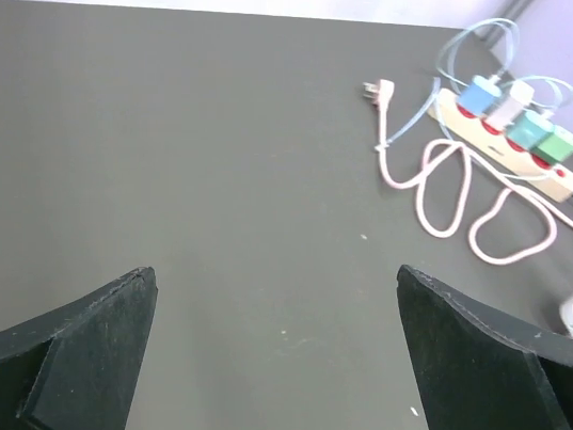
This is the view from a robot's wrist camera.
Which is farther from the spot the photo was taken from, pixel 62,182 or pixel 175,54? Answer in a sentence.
Pixel 175,54 is more distant.
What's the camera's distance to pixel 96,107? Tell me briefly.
44.9 centimetres or so.
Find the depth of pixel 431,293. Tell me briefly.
Maybe 11.8 centimetres.
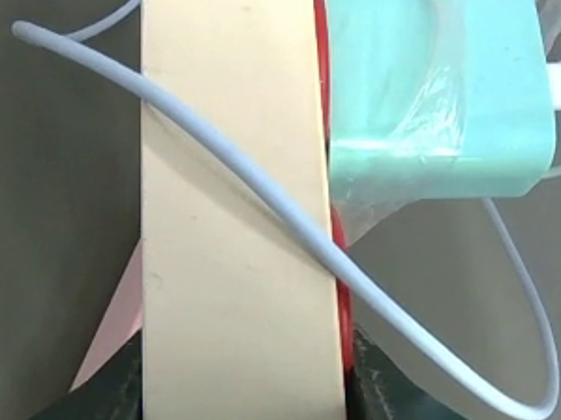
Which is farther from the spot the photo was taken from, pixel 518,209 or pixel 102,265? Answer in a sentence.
Pixel 518,209 is more distant.
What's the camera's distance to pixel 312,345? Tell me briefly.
10.4 centimetres or so.
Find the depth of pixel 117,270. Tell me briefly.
Maybe 22.5 centimetres.
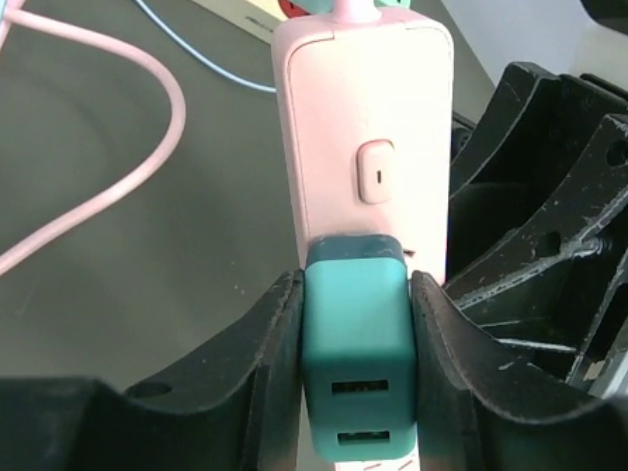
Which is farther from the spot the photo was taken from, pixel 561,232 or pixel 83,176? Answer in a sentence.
Pixel 83,176 is more distant.
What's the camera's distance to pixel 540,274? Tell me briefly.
17.7 centimetres or so.
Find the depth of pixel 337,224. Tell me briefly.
Maybe 15.4 centimetres.
